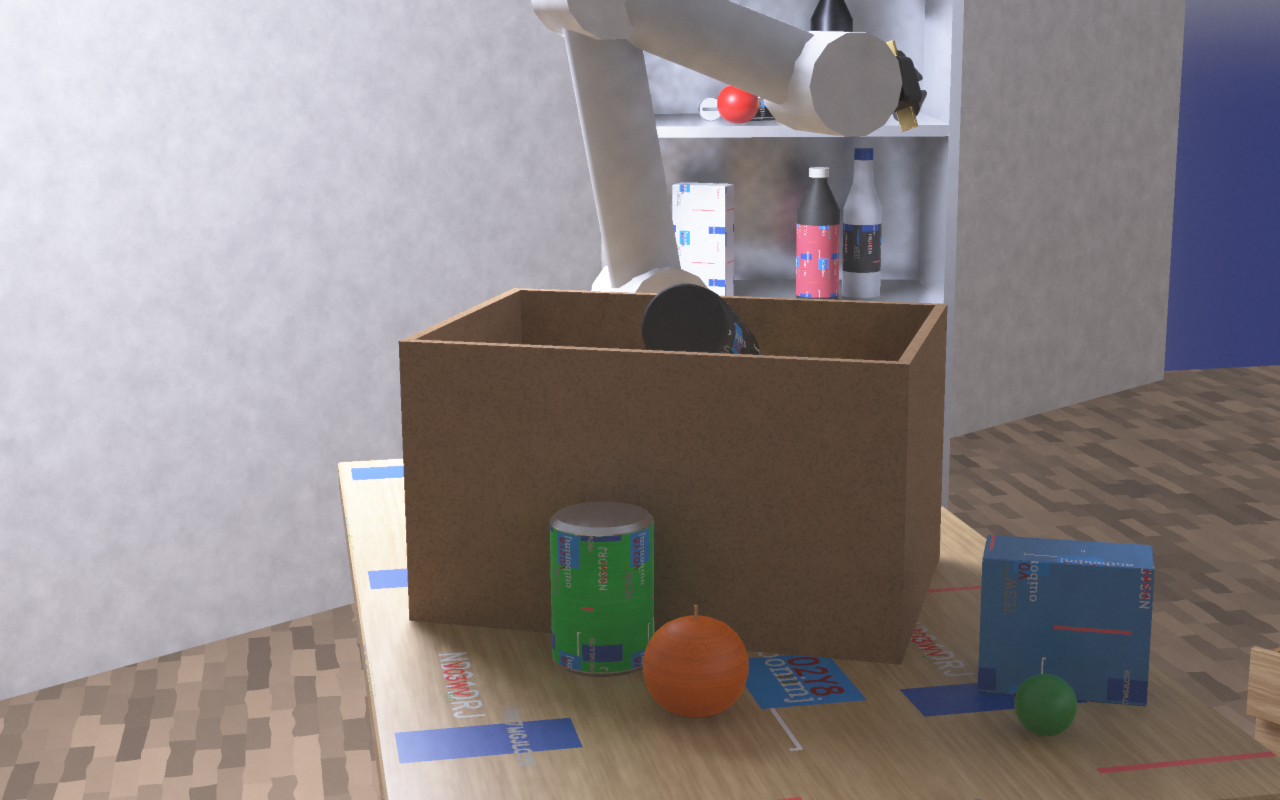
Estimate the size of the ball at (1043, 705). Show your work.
Physical size ~ 3.9 cm
Opposite edges: (1014, 705), (1076, 705)
Size in the image = 1076 - 1014 = 62 px
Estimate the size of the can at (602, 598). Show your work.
Physical size ~ 12.3 cm
Opposite edges: (602, 502), (602, 676)
Size in the image = 676 - 502 = 174 px
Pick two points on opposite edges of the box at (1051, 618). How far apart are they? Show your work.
Physical size ~ 11.1 cm
Opposite edges: (980, 614), (1150, 625)
Size in the image = sqrt((1150 - 980)**2 + (625 - 614)**2) = 170 px
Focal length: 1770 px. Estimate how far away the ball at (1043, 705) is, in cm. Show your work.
Distance from the camera = focal length * physical size / size in the image = 1770 * 3.9 / 62 = 111.3 cm
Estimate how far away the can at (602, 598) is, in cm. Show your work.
Distance from the camera = focal length * physical size / size in the image = 1770 * 12.3 / 174 = 125.1 cm
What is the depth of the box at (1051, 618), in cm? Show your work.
Distance from the camera = focal length * physical size / size in the image = 1770 * 11.1 / 170 = 115.6 cm
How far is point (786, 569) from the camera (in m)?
1.276
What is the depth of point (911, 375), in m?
1.236
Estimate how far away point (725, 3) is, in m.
1.642
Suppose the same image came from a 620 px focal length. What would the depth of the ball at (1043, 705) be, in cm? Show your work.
Distance from the camera = focal length * physical size / size in the image = 620 * 3.9 / 62 = 39.0 cm
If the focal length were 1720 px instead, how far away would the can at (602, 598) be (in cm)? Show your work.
Distance from the camera = focal length * physical size / size in the image = 1720 * 12.3 / 174 = 121.6 cm
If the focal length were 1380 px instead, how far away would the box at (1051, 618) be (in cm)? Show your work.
Distance from the camera = focal length * physical size / size in the image = 1380 * 11.1 / 170 = 90.1 cm
